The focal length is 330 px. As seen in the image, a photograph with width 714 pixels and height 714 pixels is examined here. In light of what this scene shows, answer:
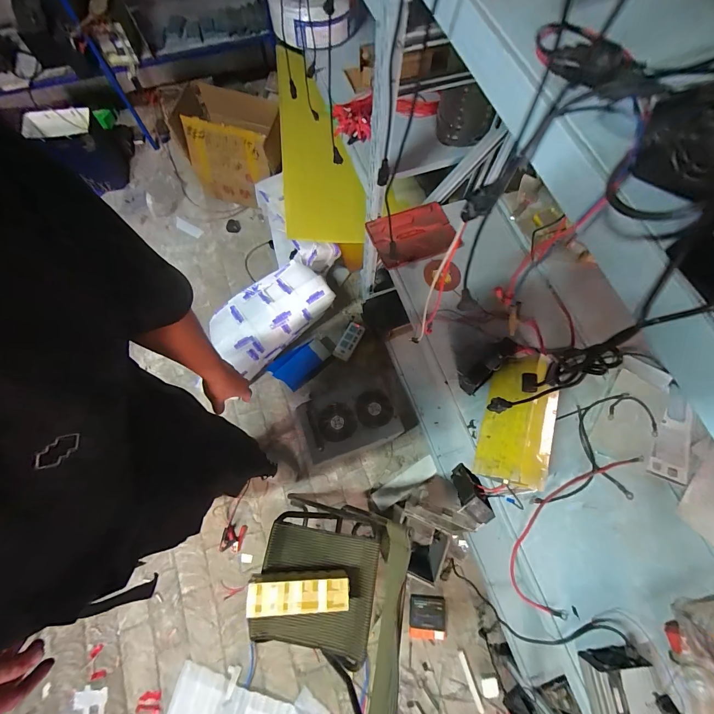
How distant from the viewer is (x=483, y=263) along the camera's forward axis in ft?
3.095

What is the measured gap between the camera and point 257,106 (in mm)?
1517

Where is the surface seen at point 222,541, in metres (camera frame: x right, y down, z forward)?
(-0.508, 0.697, 1.263)

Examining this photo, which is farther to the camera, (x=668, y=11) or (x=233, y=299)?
(x=233, y=299)

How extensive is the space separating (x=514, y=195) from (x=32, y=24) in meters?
2.368

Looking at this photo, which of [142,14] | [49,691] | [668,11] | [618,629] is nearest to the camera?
[668,11]

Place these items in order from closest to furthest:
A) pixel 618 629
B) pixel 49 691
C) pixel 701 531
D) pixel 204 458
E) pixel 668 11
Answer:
1. pixel 668 11
2. pixel 204 458
3. pixel 618 629
4. pixel 701 531
5. pixel 49 691

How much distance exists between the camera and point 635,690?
1.951ft

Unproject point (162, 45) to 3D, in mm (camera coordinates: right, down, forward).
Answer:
(-978, -1561, 1676)

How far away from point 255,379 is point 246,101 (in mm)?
1268

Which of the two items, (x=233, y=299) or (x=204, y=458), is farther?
(x=233, y=299)

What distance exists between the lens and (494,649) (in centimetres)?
113.7

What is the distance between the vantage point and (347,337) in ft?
4.968

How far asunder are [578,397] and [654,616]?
0.460 m

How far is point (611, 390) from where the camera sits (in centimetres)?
83.2

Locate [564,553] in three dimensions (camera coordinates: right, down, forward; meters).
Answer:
(0.448, 0.425, 0.724)

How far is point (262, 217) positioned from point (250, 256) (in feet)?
0.789

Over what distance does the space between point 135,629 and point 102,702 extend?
208mm

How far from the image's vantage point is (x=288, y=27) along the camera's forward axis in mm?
1161

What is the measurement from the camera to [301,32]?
114.5 centimetres

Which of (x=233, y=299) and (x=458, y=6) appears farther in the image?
(x=233, y=299)

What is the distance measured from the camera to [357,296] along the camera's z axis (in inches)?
64.00

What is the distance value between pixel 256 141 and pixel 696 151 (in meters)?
1.644
